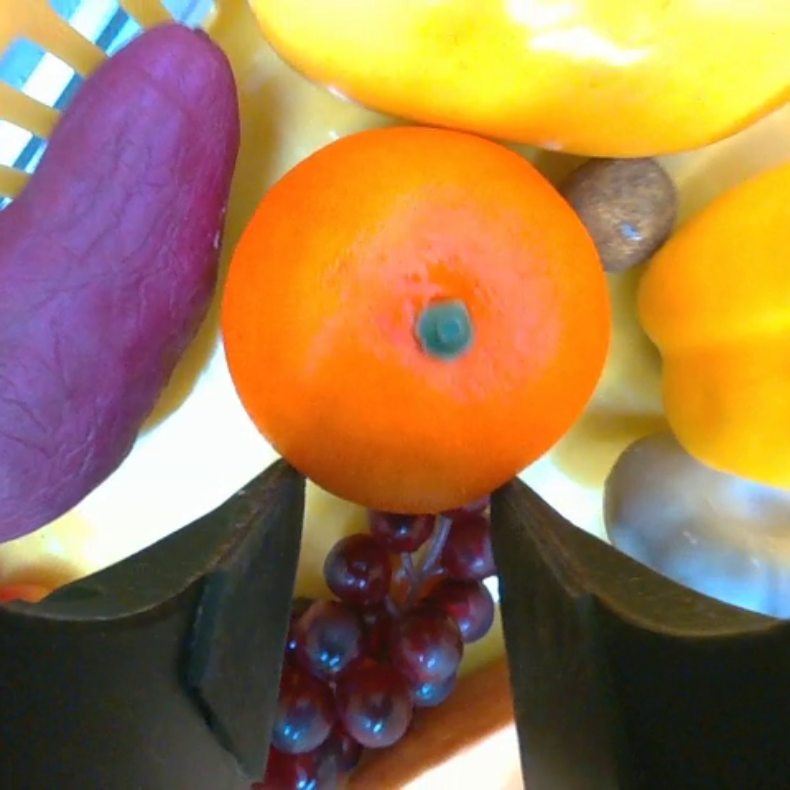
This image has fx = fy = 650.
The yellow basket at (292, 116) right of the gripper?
no

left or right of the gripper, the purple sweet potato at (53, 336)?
left

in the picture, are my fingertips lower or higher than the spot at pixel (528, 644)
higher

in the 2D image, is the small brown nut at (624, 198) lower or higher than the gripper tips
higher

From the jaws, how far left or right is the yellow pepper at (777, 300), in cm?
right by 6.7cm

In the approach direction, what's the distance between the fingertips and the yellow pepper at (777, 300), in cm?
roughly 0.5cm

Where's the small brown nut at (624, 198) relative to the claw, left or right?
right

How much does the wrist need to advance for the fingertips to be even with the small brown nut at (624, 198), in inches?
roughly 1.6in

